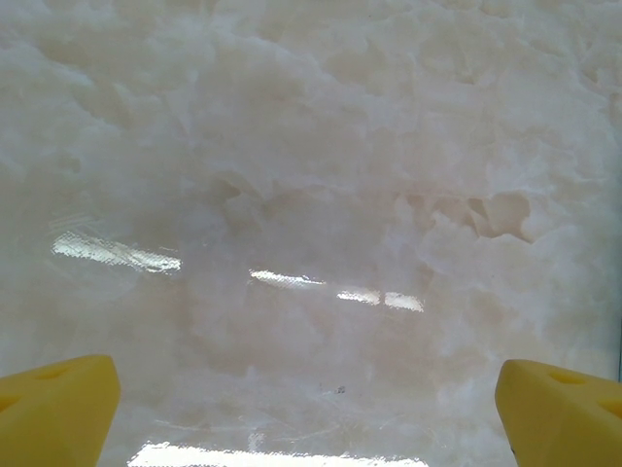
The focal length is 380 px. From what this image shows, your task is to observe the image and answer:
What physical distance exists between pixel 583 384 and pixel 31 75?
21.7cm

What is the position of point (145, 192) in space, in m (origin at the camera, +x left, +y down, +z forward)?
(0.071, -0.020, 0.170)

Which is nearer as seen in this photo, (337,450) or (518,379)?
(518,379)

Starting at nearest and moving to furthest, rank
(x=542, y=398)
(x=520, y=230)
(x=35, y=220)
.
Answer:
(x=542, y=398) < (x=35, y=220) < (x=520, y=230)

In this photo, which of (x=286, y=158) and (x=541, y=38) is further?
(x=541, y=38)

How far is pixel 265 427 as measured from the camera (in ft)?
0.579

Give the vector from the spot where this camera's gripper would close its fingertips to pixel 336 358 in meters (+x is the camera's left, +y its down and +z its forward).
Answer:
(-0.015, 0.025, 0.092)

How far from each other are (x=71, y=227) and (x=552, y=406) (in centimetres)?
17.7

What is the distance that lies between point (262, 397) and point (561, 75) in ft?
0.807

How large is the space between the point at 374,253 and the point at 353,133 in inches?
2.41

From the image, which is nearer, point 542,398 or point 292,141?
point 542,398

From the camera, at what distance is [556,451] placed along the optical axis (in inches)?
2.88

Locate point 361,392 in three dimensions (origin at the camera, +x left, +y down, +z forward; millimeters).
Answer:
(-28, 76, 187)

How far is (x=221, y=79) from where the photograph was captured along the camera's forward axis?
180mm

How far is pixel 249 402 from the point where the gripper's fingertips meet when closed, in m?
0.096

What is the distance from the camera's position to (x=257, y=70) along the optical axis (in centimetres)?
18.4

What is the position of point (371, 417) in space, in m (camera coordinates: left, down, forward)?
(-0.033, 0.089, 0.188)

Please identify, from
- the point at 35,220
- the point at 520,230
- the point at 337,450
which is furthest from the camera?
the point at 520,230

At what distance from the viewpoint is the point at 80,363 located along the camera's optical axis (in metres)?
0.084

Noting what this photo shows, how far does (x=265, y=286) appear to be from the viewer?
0.180 metres

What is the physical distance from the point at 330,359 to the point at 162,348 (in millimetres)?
78

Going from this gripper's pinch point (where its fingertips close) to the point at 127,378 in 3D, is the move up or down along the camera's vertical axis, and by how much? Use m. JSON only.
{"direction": "down", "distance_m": 0.027}

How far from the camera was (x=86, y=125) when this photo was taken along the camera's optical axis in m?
0.166

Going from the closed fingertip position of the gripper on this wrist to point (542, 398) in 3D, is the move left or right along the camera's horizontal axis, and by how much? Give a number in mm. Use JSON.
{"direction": "right", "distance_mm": 48}

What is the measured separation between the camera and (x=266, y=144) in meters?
0.183

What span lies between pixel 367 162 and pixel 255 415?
0.437ft

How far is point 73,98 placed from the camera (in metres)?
0.165
